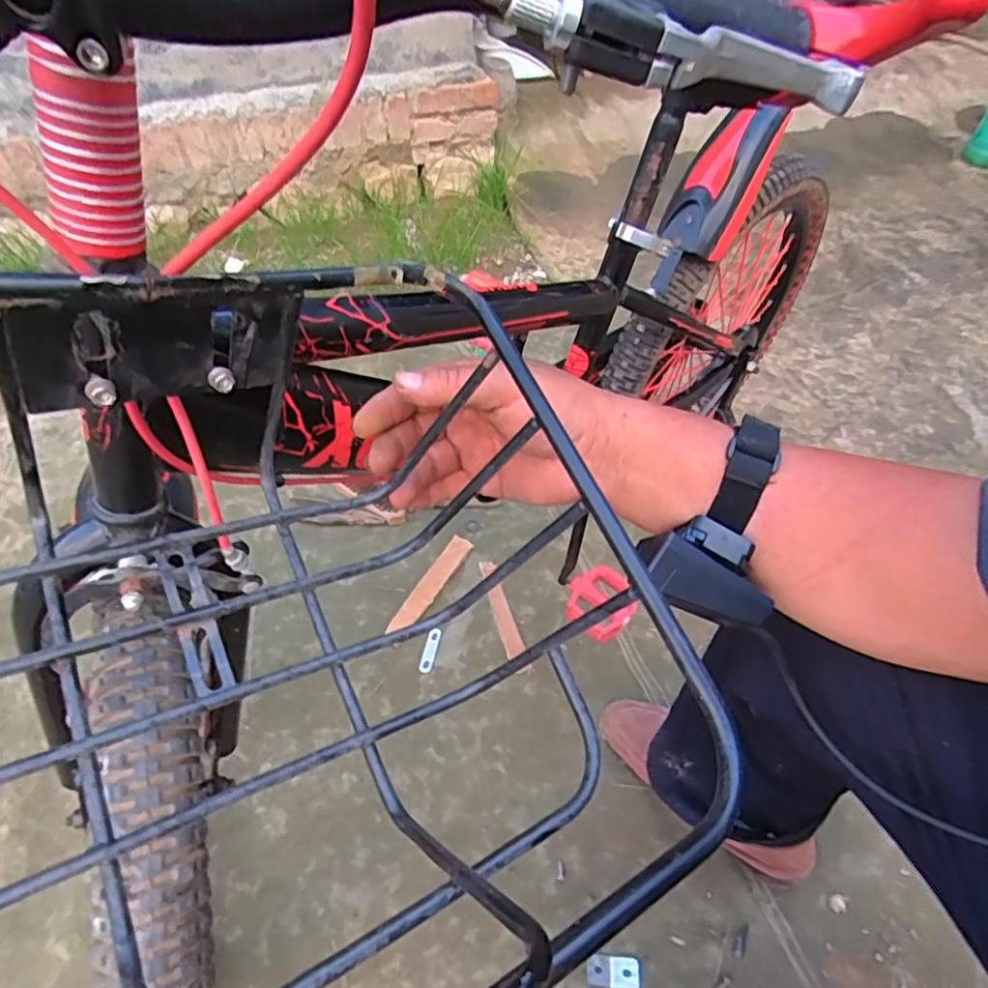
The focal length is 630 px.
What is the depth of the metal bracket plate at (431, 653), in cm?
88.0
